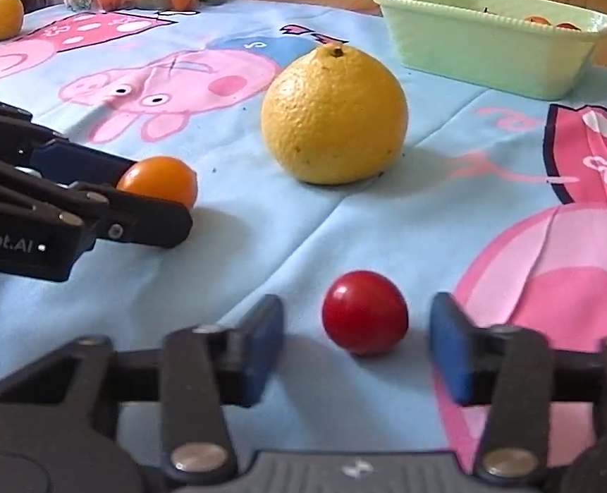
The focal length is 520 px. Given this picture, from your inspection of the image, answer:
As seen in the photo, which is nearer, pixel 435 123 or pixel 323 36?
pixel 435 123

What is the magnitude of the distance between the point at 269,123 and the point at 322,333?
103mm

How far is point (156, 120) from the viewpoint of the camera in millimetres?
307

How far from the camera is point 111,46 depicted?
1.520 feet

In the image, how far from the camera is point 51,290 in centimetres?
18.8

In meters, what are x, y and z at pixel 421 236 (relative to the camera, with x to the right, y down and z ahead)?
(0.046, -0.004, 0.203)

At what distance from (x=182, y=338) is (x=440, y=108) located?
0.257 m

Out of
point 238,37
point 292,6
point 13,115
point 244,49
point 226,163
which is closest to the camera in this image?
point 13,115

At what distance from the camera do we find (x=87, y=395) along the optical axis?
0.074 metres

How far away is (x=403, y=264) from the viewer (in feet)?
0.624

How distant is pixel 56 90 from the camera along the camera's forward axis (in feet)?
1.206

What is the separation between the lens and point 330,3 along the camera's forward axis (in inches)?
23.63

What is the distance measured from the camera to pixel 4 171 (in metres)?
0.145

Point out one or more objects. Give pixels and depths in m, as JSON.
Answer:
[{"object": "red cherry tomato", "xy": [365, 312], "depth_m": 0.143}]

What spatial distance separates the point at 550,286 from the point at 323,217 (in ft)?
0.312

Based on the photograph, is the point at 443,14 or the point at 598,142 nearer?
the point at 598,142

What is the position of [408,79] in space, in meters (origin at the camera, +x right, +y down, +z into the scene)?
(0.073, -0.117, 0.353)

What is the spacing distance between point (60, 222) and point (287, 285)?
82mm
